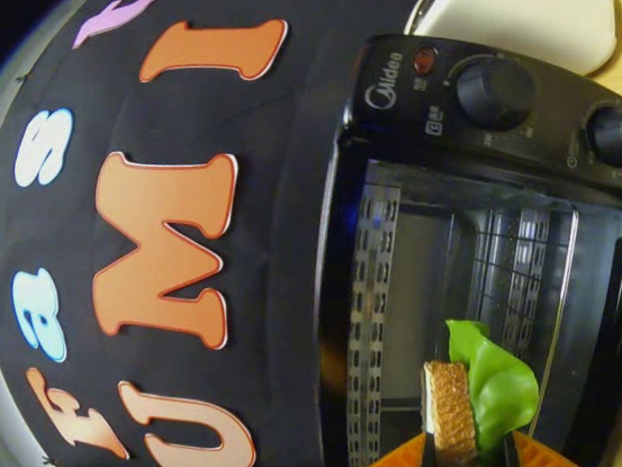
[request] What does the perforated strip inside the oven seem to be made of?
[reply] Shiny metal
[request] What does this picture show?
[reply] An orange-tipped gripper holds a piece of bread and a green leaf-like item at an open black Midea toaster oven, beside a black surface with colourful letters.
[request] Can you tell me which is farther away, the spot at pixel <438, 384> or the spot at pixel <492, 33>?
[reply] the spot at pixel <492, 33>
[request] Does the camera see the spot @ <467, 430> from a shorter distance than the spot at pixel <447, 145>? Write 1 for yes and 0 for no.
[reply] 1
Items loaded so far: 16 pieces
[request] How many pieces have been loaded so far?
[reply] 16 pieces
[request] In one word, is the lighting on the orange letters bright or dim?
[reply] Bright
